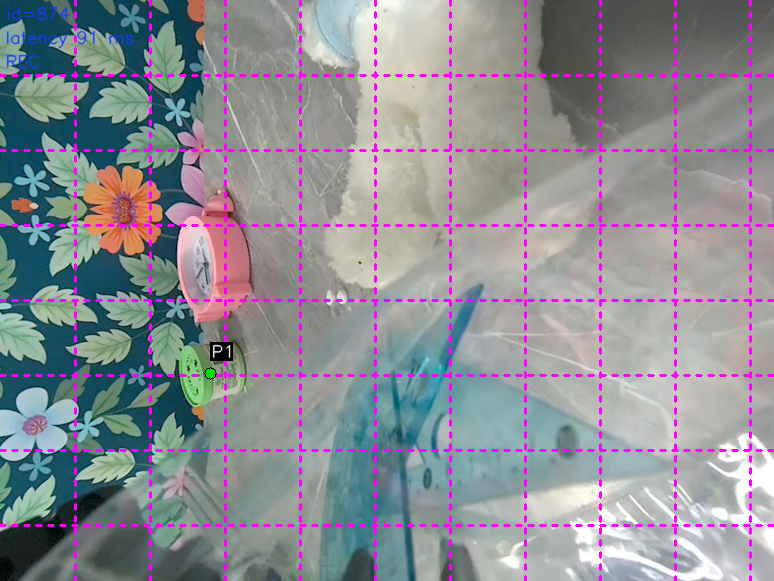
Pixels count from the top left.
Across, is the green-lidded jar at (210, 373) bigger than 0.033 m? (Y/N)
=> Y
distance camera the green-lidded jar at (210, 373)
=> Depth: 0.522 m.
